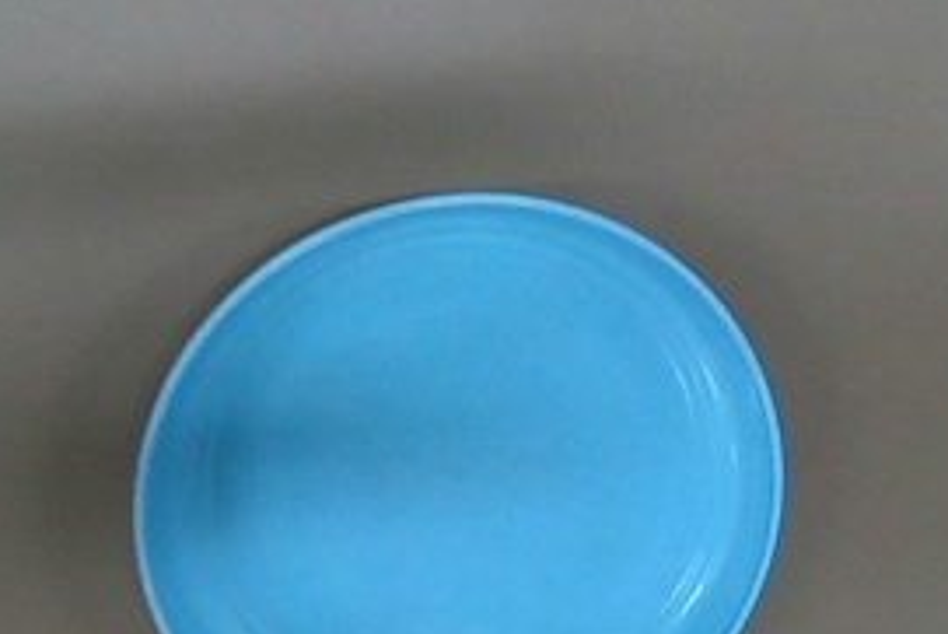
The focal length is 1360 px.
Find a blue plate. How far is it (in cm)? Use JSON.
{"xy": [460, 474], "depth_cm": 42.5}
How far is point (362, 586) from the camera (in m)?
0.43
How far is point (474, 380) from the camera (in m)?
0.42
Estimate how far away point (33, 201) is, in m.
0.40
